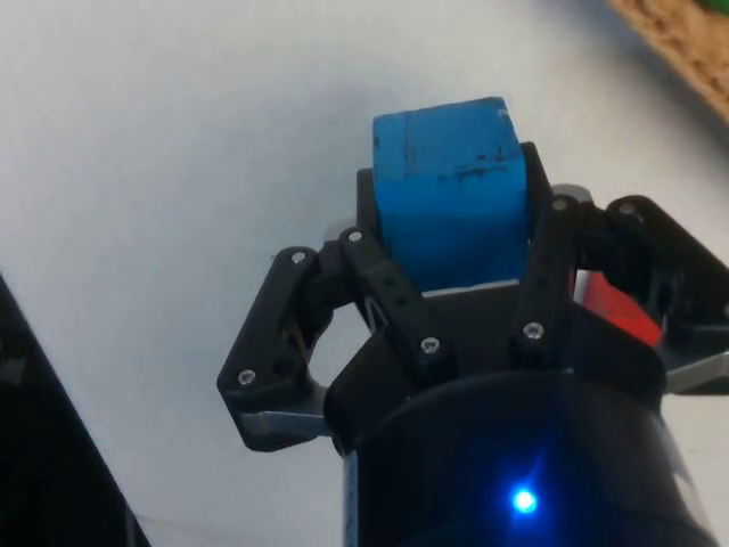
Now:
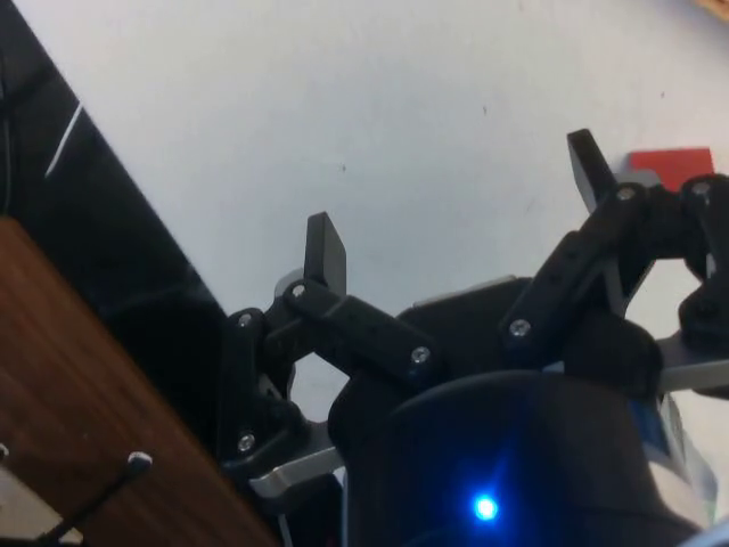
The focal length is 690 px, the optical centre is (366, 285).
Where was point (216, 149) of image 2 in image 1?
[112, 225]
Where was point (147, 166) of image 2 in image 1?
[10, 238]
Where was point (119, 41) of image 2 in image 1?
[3, 80]
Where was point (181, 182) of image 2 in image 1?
[55, 261]
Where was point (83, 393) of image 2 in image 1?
out of view
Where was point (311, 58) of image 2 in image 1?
[257, 133]
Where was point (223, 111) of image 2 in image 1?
[131, 180]
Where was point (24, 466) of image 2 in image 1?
out of view
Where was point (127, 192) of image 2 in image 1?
out of view
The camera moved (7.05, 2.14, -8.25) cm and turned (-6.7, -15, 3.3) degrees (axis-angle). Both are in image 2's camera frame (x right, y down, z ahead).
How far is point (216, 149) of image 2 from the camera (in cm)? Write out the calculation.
Match in image 1: (112, 225)
Lens distortion: small
Without the rotation = (112, 225) rotated by (6.7, 15, -3.3) degrees = (296, 157)
Shift in x = 296 - 216 = 80 px
Pixels from centre = 296 - 366 = -70 px
Depth = (focal length * move right - pixels from centre * move ahead) / shift = (690 * 7.05 - (-70) * (-8.25)) / 80 = (4864.5 - 577.5) / 80 = 4287 / 80 = 53.6 cm
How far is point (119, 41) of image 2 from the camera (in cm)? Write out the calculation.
Match in image 1: (3, 80)
Lens distortion: small
Without the rotation = (3, 80) rotated by (6.7, 15, -3.3) degrees = (188, 29)
Shift in x = 188 - 119 = 69 px
Pixels from centre = 188 - 366 = -178 px
Depth = (focal length * move right - pixels from centre * move ahead) / shift = (690 * 7.05 - (-178) * (-8.25)) / 69 = (4864.5 - 1468.5) / 69 = 3396 / 69 = 49.2 cm
